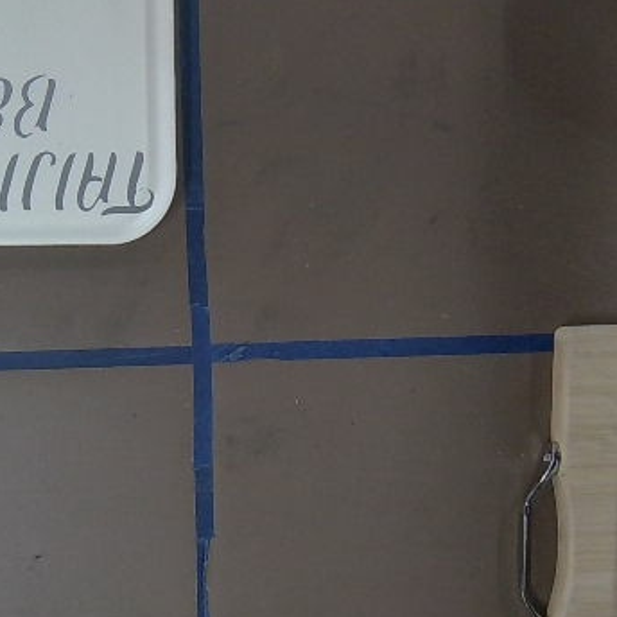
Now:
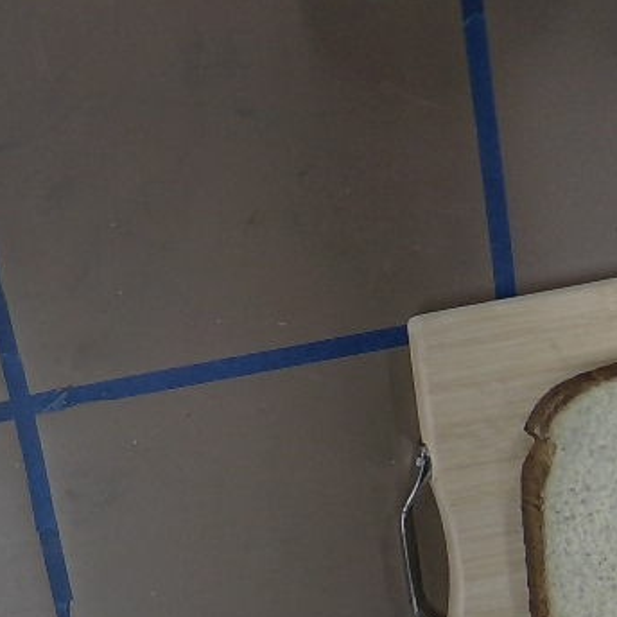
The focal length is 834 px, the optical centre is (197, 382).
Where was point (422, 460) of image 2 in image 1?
[551, 455]
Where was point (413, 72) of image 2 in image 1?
[593, 114]
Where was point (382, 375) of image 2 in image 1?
[524, 375]
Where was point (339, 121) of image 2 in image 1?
[524, 145]
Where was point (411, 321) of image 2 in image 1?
[559, 331]
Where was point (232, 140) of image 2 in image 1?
[428, 148]
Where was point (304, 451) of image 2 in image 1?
[444, 432]
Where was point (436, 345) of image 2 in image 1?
[581, 353]
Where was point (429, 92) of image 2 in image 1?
[604, 133]
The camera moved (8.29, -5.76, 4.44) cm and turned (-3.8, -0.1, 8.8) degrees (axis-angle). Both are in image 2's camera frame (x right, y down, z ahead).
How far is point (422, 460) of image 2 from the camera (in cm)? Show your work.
Match in image 1: (551, 455)
Lens distortion: small
With the camera's turn undone = (551, 455) rotated by (3.8, 0.1, -8.8) degrees = (555, 345)
Shift in x = 555 - 422 = 133 px
Pixels from centre = 555 - 197 = 358 px
Depth = (focal length * move right - pixels from centre * move ahead) / shift = (834 * 8.29 - 358 * 4.44) / 133 = (6913.86 - 1589.52) / 133 = 5324.34 / 133 = 40.0 cm
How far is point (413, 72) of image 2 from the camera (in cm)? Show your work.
Match in image 1: (593, 114)
Lens distortion: small
With the camera's turn undone = (593, 114) rotated by (3.8, 0.1, -8.8) degrees = (554, -8)
Shift in x = 554 - 413 = 141 px
Pixels from centre = 554 - 197 = 357 px
Depth = (focal length * move right - pixels from centre * move ahead) / shift = (834 * 8.29 - 357 * 4.44) / 141 = (6913.86 - 1585.08) / 141 = 5328.78 / 141 = 37.8 cm
